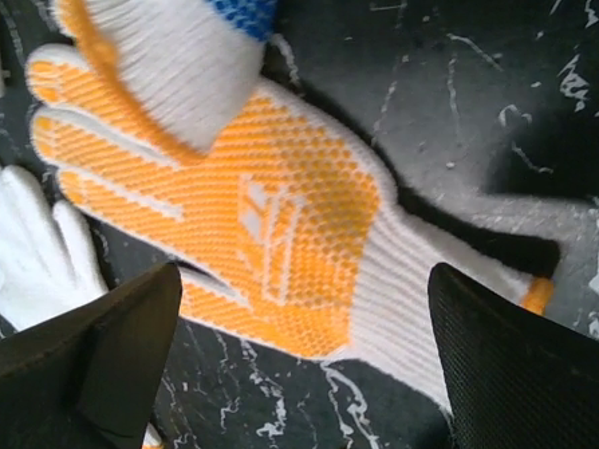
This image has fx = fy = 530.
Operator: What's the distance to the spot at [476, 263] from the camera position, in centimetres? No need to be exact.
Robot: 16 centimetres
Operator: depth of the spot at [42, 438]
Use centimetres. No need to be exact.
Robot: 8 centimetres
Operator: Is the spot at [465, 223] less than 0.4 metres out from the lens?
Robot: yep
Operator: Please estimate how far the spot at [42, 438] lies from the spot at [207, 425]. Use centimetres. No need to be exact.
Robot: 29 centimetres
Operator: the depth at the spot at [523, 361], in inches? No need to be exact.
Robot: 3 inches
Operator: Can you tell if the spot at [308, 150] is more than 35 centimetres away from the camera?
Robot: nope
